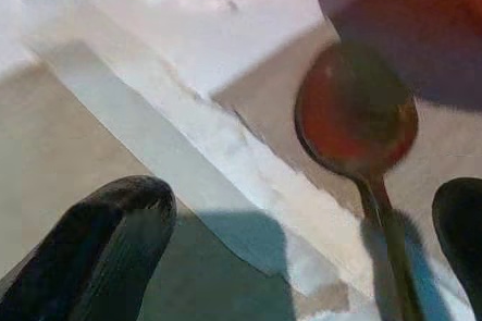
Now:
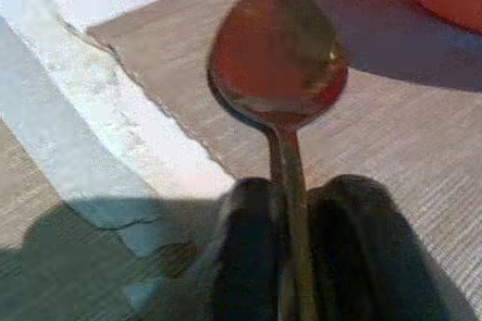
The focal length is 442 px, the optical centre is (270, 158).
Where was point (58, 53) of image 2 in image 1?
[192, 121]
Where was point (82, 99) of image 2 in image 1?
[223, 162]
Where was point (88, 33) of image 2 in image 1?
[213, 99]
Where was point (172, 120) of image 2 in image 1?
[302, 174]
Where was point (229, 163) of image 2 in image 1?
[354, 210]
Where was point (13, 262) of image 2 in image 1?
[210, 306]
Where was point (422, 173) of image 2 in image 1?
out of view
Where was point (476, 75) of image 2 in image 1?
out of view
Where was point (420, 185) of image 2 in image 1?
out of view
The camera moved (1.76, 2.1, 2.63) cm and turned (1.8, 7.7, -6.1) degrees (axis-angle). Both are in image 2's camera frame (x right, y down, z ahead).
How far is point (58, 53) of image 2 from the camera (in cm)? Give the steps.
Match in image 1: (192, 121)
Lens distortion: small
Without the rotation = (192, 121) rotated by (-1.8, -7.7, 6.1) degrees = (133, 122)
Disparity in x = 133 - 58 = 75 px
Pixels from centre = 133 - 270 = -137 px
Depth = (focal length * move right - pixels from centre * move ahead) / disparity = (442 * 1.76 - (-137) * 2.63) / 75 = (777.92 - (-360.31)) / 75 = 1138.23 / 75 = 15.2 cm
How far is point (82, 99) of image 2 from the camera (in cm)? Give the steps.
Match in image 1: (223, 162)
Lens distortion: small
Without the rotation = (223, 162) rotated by (-1.8, -7.7, 6.1) degrees = (161, 168)
Disparity in x = 161 - 82 = 79 px
Pixels from centre = 161 - 270 = -109 px
Depth = (focal length * move right - pixels from centre * move ahead) / disparity = (442 * 1.76 - (-109) * 2.63) / 79 = (777.92 - (-286.67)) / 79 = 1064.59 / 79 = 13.5 cm
